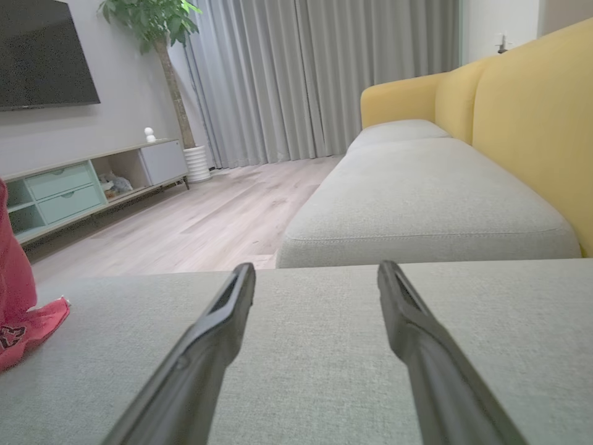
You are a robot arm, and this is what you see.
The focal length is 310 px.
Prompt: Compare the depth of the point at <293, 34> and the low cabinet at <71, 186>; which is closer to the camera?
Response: the low cabinet at <71, 186>

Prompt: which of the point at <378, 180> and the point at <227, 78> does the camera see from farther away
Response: the point at <227, 78>

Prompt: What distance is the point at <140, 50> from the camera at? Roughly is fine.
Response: approx. 3.1 meters

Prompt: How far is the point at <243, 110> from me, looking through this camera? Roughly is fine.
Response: approx. 3.8 meters

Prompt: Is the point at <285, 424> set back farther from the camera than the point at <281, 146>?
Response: no

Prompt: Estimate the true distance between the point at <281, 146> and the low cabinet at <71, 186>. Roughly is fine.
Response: approx. 2.3 meters

